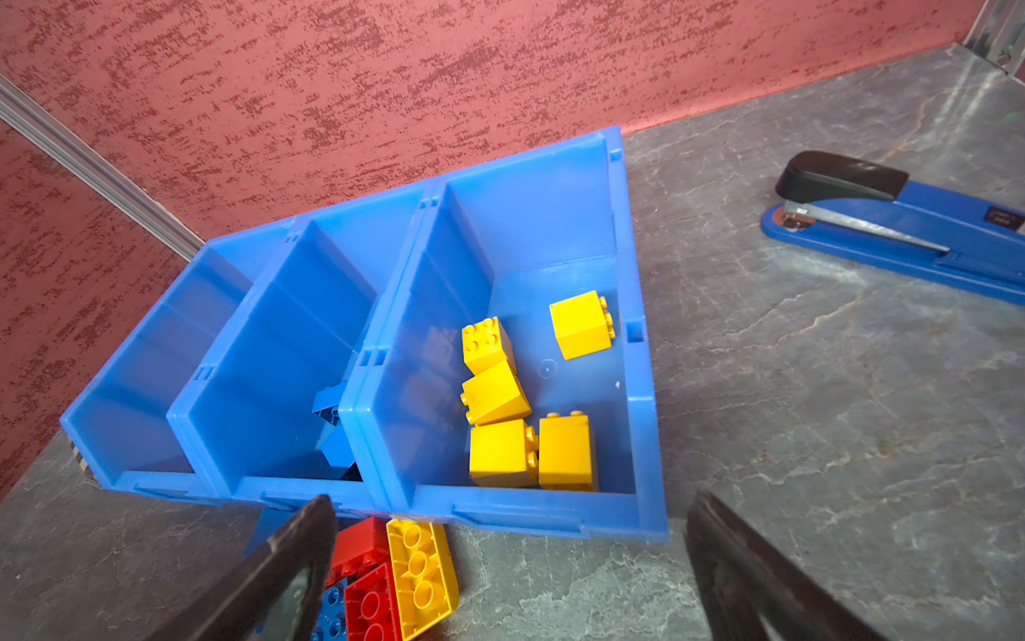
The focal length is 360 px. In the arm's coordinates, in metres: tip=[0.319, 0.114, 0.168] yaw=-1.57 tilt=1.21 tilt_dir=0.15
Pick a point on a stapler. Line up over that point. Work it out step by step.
Stapler: at (898, 221)
Where the gripper would land: (607, 592)
Offset right in the picture ≈ 0.222 m
Offset up in the picture ≈ 0.173 m
Picture right, in the arm's axes = (cos(yaw), sin(yaw)) = (cos(-1.57), sin(-1.57)) = (0.001, -1.000)
Picture up, in the arm's axes = (-sin(yaw), cos(yaw)) = (1.000, 0.001)
Move = offset right · picture right + offset up · picture up = 0.222 · (0.001, -1.000) + 0.173 · (1.000, 0.001) = (0.173, -0.222) m
Target = tip + move = (0.319, 0.114) + (0.173, -0.222) = (0.492, -0.108) m
Distance to move = √(0.173² + (-0.222)²) = 0.281 m
Lined up to begin with (within 0.02 m)? 0.281 ≥ 0.02, so no
